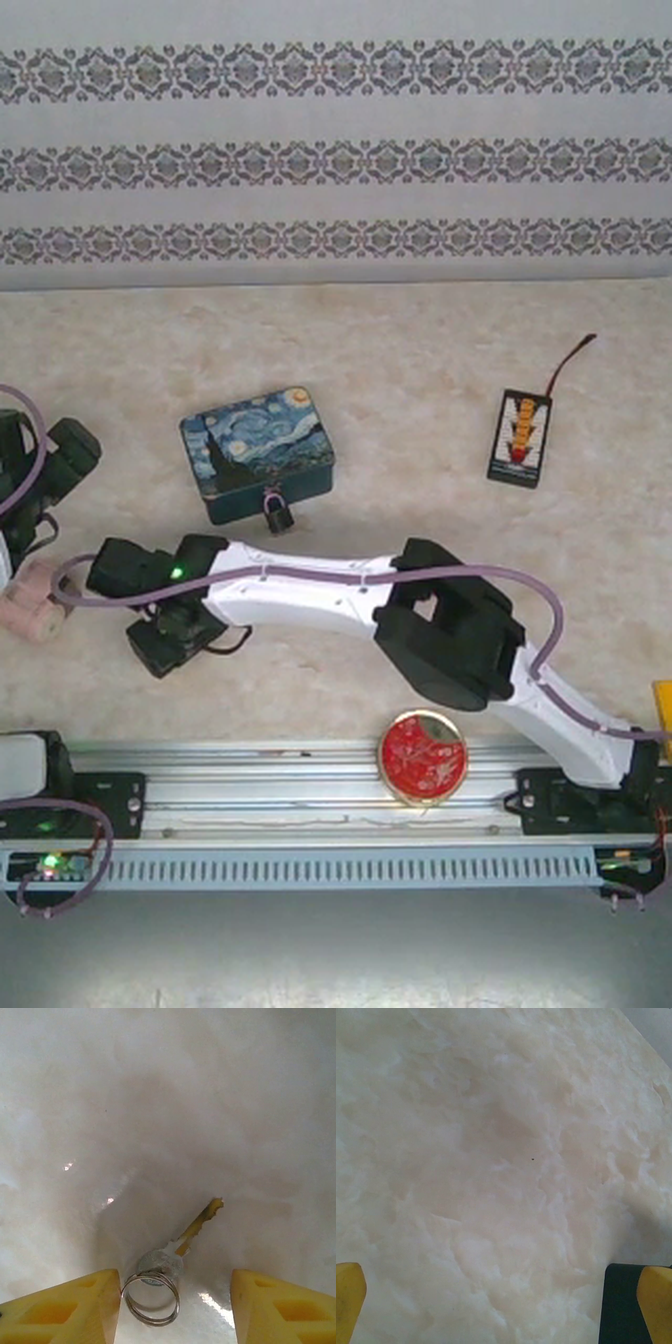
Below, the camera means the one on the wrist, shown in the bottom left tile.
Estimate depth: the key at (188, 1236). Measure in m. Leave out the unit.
0.091

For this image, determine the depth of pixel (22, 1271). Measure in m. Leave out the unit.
0.105

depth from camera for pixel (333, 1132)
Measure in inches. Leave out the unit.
3.2

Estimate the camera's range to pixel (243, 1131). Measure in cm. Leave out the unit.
8.4

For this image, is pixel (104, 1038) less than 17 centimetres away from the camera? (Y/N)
Y

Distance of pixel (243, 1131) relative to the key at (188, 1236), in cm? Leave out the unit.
3.8

